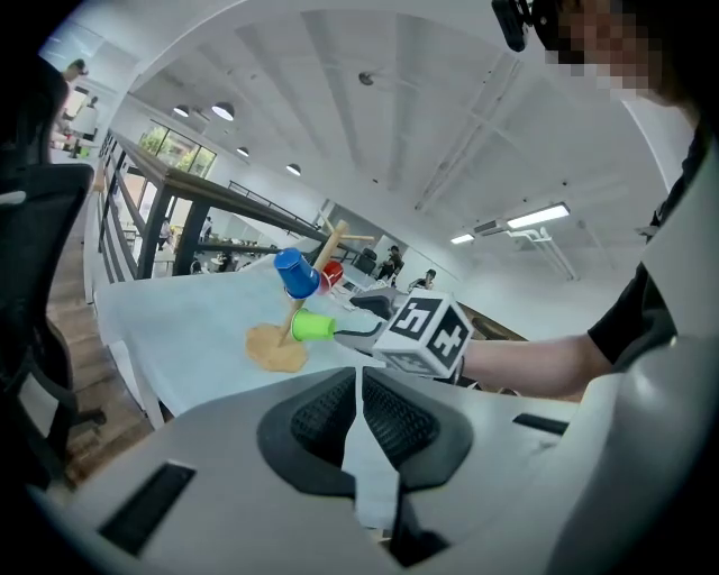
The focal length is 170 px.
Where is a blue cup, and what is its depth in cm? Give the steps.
Position in the image: (300, 279)
Opposite edges: (277, 254), (312, 293)
Span in pixels = √((312 - 277)² + (293 - 254)²) = 52 px
Physical span ≈ 9.3 cm
Distance from the camera = focal length · physical span / span in pixels = 170 · 9.3 / 52 = 30.4 cm
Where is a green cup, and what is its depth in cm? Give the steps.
Position in the image: (310, 326)
Opposite edges: (292, 325), (335, 325)
Span in pixels = 335 - 292 = 43 px
Physical span ≈ 9.2 cm
Distance from the camera = focal length · physical span / span in pixels = 170 · 9.2 / 43 = 36.4 cm
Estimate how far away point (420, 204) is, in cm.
504.4
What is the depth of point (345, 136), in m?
3.69
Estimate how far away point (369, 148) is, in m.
3.85
